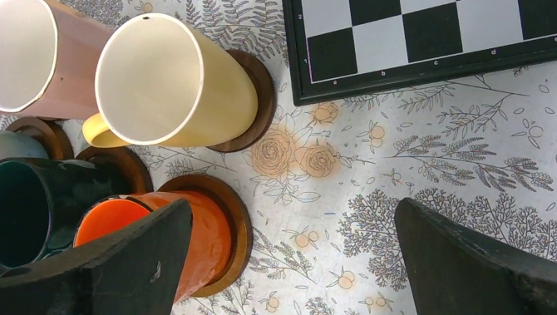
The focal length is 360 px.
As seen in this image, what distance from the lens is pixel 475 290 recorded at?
0.267ft

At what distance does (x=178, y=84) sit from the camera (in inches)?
10.70

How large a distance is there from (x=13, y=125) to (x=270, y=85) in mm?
308

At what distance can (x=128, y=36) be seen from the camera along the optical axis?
232 millimetres

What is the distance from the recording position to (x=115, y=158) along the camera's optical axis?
0.358 meters

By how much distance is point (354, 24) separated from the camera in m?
0.263

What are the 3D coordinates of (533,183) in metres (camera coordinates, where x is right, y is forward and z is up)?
(0.174, 0.234, -0.017)

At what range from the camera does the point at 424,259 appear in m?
0.115

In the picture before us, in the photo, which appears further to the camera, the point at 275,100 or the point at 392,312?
the point at 275,100

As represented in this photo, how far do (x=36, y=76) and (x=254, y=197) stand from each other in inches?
7.47

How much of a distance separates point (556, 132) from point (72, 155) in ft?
1.430

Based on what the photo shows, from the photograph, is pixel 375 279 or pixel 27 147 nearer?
pixel 375 279

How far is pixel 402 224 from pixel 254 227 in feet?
0.622

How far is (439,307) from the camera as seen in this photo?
0.334ft

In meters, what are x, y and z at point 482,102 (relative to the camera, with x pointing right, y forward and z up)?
(0.145, 0.247, 0.039)

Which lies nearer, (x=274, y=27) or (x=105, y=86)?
(x=105, y=86)

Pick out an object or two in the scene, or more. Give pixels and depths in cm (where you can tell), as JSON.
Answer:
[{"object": "yellow cup", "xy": [180, 87], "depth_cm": 27.4}, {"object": "orange cup", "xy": [197, 233]}]

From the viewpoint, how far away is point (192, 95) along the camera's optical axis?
0.284 metres
